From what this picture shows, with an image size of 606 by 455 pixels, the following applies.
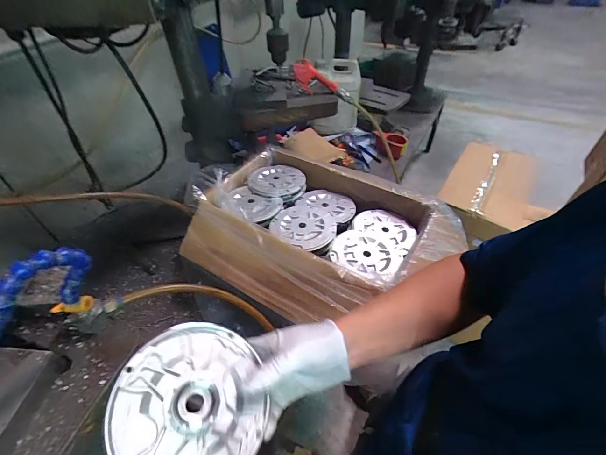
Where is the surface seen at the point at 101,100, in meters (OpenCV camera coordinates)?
(-0.670, -0.420, 1.018)

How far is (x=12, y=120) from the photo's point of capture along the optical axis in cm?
84.1

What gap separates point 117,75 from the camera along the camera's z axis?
3.117 feet

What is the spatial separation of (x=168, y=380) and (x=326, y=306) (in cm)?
29.6

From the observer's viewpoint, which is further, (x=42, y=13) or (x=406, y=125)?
(x=406, y=125)

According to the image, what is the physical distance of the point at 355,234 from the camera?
618mm

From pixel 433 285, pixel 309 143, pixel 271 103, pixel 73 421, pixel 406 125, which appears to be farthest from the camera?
pixel 406 125

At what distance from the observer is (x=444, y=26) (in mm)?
1421

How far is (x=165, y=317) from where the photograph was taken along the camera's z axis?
0.708 m

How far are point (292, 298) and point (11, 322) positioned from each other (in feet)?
1.241

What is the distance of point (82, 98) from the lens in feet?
3.268

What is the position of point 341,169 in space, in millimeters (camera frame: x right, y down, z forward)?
(93, -139, 741)

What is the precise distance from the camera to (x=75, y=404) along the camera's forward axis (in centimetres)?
30.1

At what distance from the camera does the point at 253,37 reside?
3.794 feet

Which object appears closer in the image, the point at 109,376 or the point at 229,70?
the point at 109,376

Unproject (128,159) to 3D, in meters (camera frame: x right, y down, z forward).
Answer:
(-0.699, -0.272, 1.231)

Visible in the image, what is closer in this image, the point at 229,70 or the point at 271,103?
the point at 271,103

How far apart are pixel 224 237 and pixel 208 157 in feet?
1.252

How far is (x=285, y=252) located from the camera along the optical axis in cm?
56.7

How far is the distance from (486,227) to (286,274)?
75.7 centimetres

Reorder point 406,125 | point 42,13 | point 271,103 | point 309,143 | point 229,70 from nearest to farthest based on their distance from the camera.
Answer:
1. point 42,13
2. point 271,103
3. point 309,143
4. point 229,70
5. point 406,125

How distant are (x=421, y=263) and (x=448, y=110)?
224.4 centimetres

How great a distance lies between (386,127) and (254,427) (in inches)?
59.68
